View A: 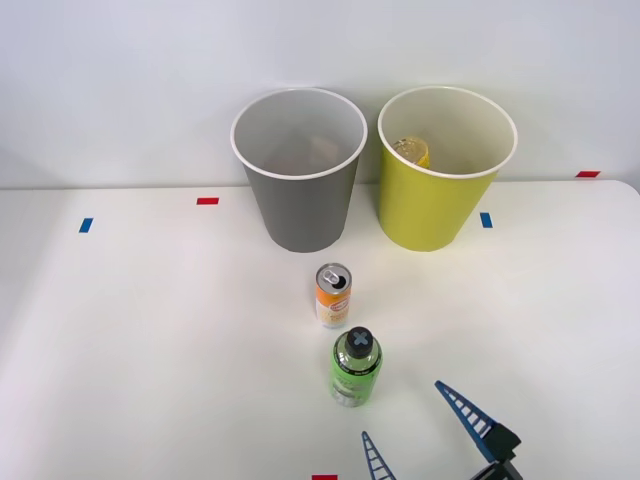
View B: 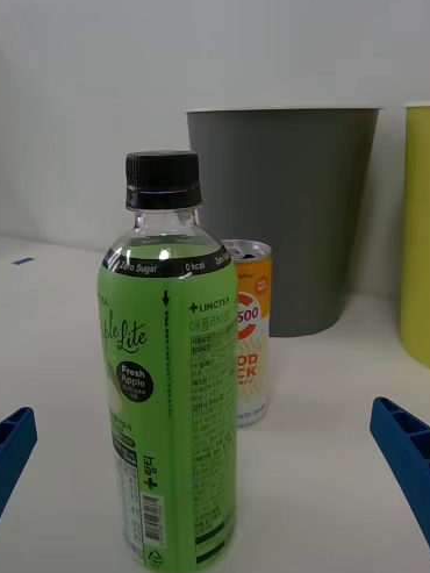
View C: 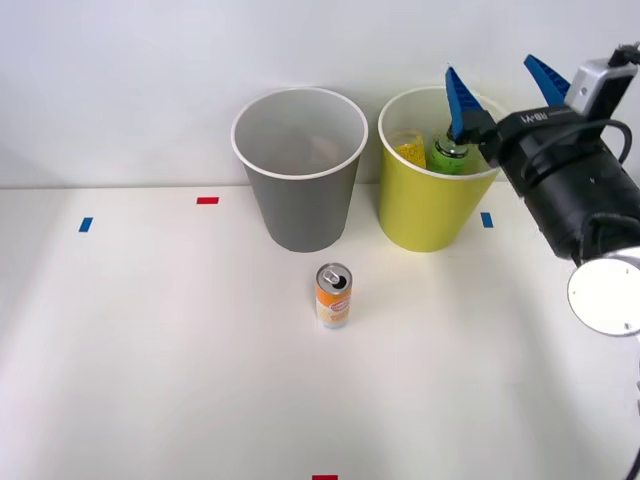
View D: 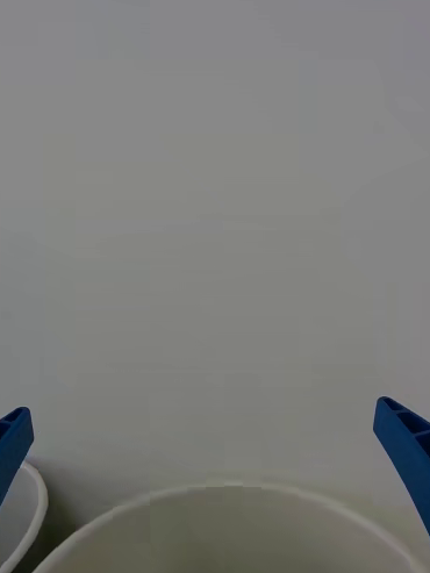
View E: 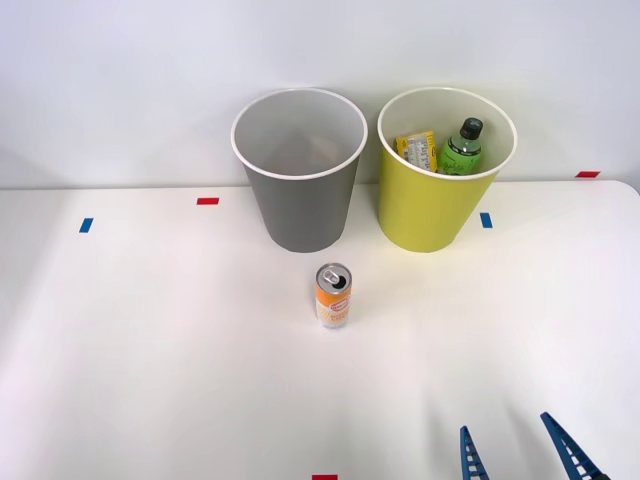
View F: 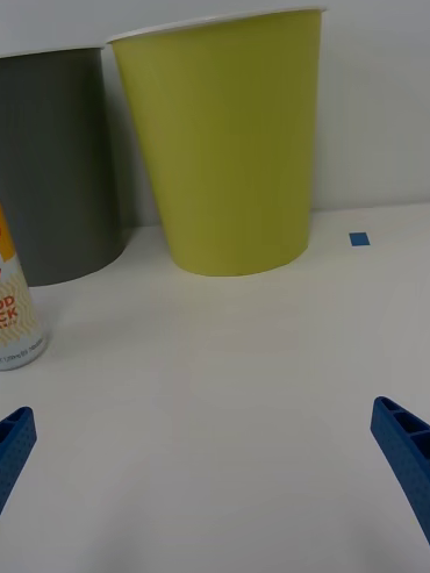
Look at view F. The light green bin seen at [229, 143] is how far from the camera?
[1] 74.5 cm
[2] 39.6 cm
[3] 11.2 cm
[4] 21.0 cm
2
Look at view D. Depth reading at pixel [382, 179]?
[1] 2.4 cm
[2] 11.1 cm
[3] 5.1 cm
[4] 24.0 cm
4
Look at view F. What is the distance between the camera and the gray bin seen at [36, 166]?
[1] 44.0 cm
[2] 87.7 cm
1
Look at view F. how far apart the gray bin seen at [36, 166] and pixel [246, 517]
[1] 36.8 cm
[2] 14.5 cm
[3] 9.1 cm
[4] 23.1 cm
1
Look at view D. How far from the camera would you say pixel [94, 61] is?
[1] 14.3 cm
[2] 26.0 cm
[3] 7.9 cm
2
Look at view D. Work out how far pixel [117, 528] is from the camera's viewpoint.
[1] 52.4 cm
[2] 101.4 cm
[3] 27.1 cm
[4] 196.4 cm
3
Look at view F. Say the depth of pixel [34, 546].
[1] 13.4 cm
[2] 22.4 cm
2
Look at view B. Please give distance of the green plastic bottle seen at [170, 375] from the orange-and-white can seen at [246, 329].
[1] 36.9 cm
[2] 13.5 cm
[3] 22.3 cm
2
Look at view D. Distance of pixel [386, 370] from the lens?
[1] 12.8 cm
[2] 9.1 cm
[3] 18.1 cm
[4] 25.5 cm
4
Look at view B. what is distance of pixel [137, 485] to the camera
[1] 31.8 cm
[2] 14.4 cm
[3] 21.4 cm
3
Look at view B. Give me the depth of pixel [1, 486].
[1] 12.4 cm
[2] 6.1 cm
1
